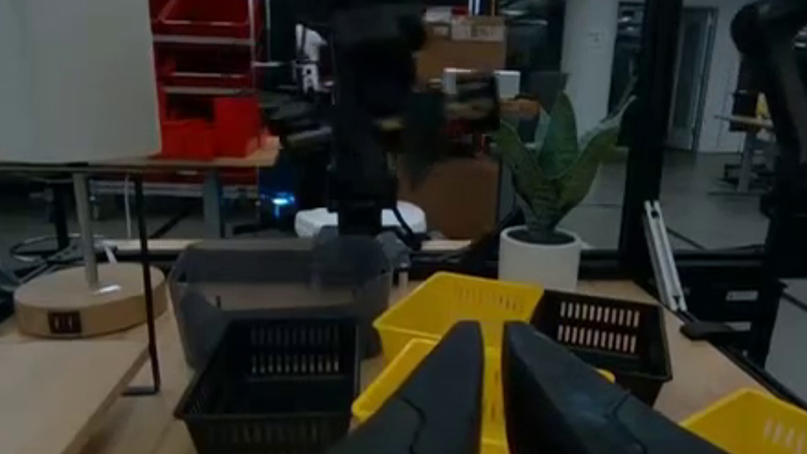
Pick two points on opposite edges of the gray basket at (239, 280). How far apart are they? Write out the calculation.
Real size ≈ 19.9 cm
Edges: (172, 307), (389, 291)
Apparent size = √((389 − 172)² + (307 − 291)²) = 218 px
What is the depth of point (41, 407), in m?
0.402
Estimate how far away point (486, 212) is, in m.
2.432
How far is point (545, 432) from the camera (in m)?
0.078
